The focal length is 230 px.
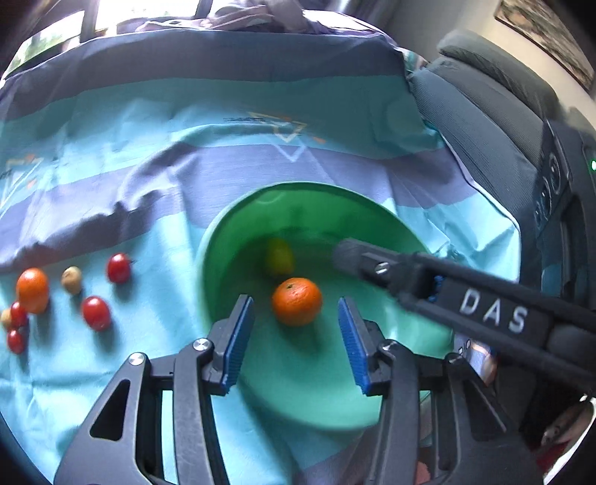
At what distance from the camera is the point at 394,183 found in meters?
0.465

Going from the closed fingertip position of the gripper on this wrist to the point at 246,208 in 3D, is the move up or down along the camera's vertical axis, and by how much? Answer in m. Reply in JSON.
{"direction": "up", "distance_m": 0.064}

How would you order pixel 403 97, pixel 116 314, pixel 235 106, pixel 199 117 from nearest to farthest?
1. pixel 116 314
2. pixel 199 117
3. pixel 235 106
4. pixel 403 97

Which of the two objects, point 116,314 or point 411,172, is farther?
point 411,172

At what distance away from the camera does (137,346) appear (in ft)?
0.476

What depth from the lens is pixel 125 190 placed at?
198mm

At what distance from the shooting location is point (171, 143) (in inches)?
10.73

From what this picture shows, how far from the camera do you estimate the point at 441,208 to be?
1.492 feet

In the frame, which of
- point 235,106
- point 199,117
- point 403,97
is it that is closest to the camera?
point 199,117

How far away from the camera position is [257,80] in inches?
17.37

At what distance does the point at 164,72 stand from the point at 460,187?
75.6cm

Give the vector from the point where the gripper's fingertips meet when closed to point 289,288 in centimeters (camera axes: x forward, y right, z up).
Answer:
(5.2, -0.7, -0.1)

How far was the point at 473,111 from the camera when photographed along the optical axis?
484 millimetres

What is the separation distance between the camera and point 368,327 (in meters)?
0.089

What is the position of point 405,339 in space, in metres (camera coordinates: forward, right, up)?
(0.194, 0.106, -0.093)

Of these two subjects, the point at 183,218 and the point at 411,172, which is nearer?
the point at 183,218

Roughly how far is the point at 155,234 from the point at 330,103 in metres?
0.503

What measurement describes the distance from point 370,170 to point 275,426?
463mm

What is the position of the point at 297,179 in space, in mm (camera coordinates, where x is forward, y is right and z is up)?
(338, -1, 98)

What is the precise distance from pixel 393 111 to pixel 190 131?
0.495 metres

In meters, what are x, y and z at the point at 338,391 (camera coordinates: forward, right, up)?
(0.166, 0.034, -0.127)

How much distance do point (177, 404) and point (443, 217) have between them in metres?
0.551

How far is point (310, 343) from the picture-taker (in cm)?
19.3

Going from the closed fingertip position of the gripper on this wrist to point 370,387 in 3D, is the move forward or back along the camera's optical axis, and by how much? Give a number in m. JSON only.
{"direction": "back", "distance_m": 0.067}

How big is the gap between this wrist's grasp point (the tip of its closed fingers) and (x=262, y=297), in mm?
82

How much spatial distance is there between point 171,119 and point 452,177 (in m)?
0.673

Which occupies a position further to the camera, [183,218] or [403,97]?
[403,97]
